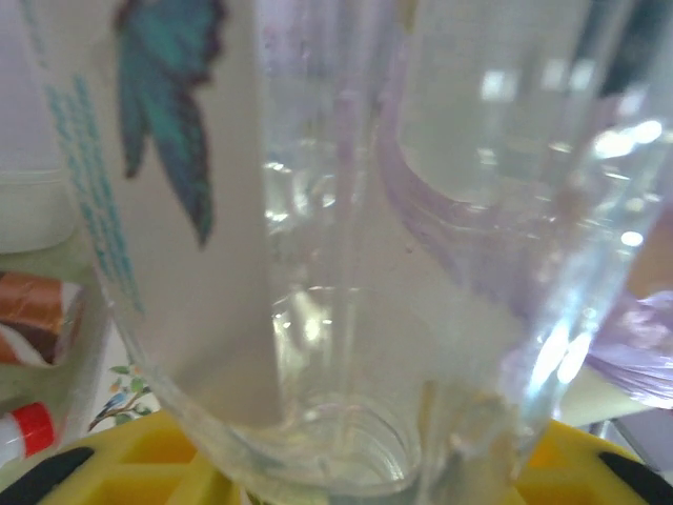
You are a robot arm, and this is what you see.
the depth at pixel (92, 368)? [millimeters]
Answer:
approximately 265 mm
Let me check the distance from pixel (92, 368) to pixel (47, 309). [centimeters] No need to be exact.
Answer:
approximately 5 cm
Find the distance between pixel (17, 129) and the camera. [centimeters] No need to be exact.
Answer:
approximately 29 cm
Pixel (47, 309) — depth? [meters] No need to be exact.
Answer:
approximately 0.26 m
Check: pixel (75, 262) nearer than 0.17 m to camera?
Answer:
no
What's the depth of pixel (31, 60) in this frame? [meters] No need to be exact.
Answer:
approximately 0.33 m
